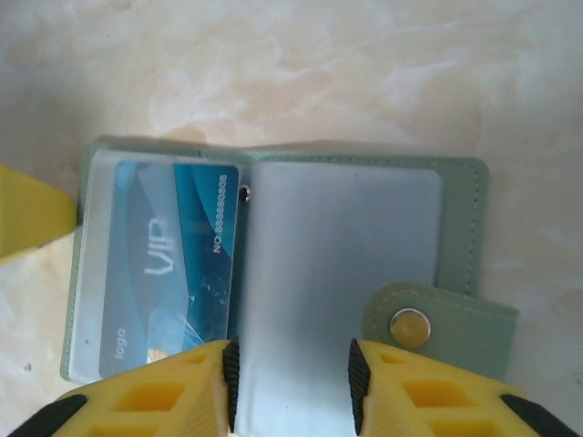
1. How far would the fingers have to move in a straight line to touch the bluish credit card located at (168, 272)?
It measures 61 mm.
